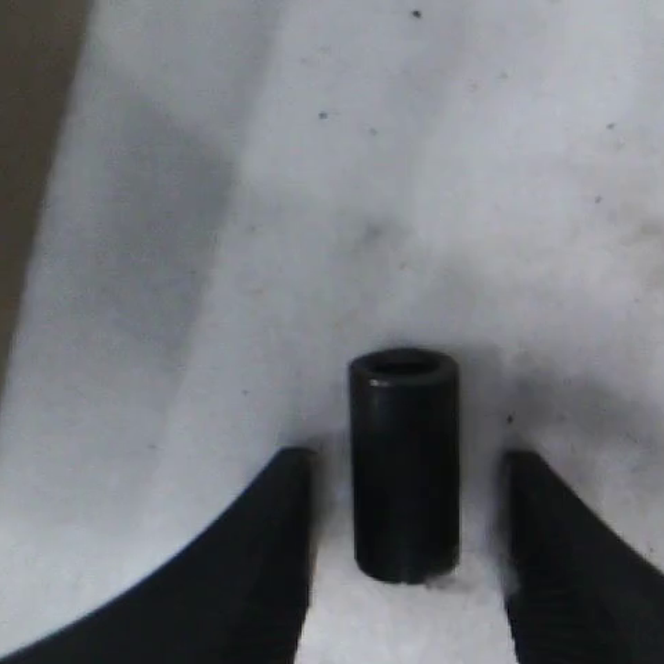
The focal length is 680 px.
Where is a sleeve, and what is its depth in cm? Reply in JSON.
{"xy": [406, 464], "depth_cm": 10.7}
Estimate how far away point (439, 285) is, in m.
0.114
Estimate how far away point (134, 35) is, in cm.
10.7
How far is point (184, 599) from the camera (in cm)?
7.0
